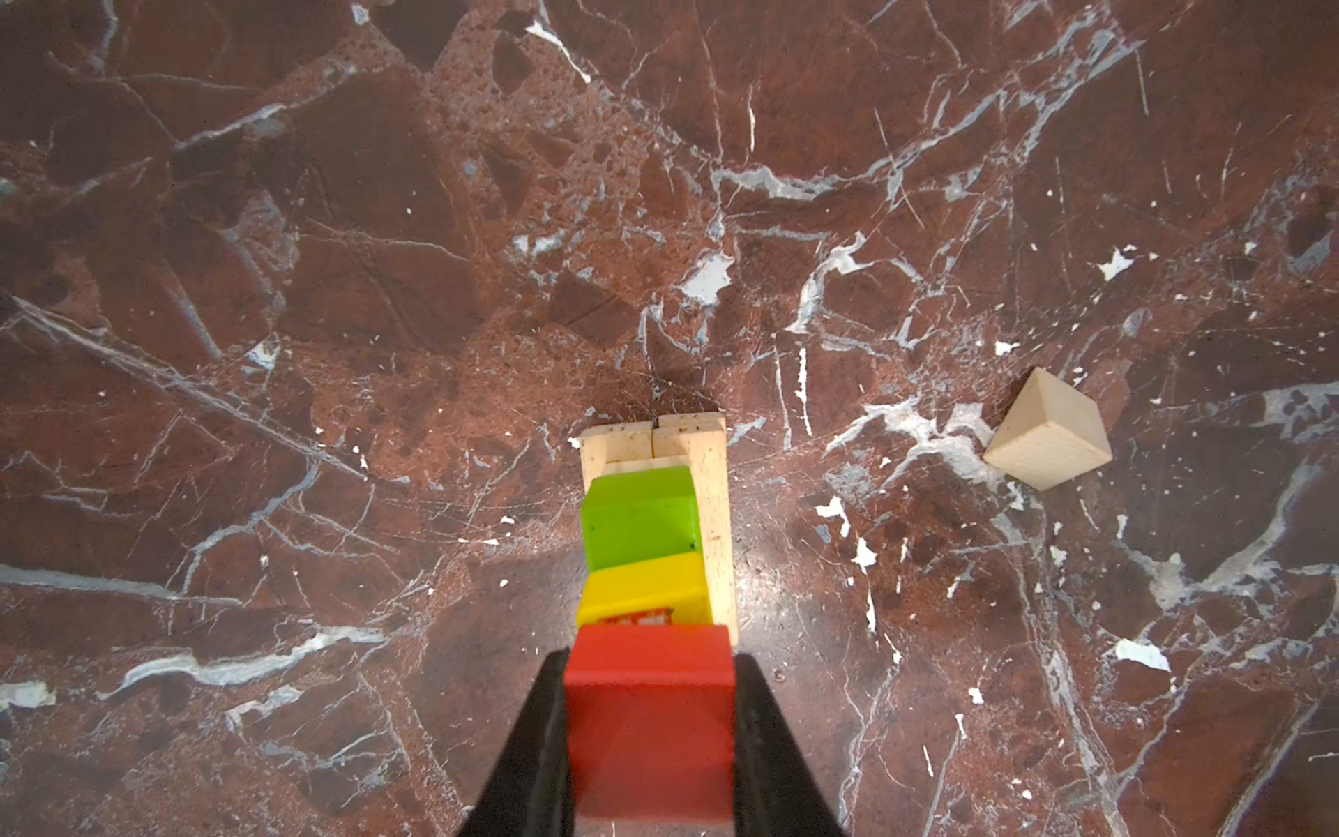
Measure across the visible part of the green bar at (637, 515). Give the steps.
Physical span ≈ 2.9 cm
Edge pixels: (582, 526), (696, 504)
Apparent span = √((696 − 582)² + (526 − 504)²) = 116 px
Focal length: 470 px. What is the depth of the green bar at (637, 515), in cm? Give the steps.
Depth = focal length × physical span / apparent span = 470 × 2.9 / 116 = 11.8 cm
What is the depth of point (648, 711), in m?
0.079
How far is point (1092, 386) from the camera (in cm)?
18.8
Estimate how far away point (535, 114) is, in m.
0.170
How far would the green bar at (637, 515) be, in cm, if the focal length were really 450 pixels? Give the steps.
Depth = focal length × physical span / apparent span = 450 × 2.9 / 116 = 11.2 cm
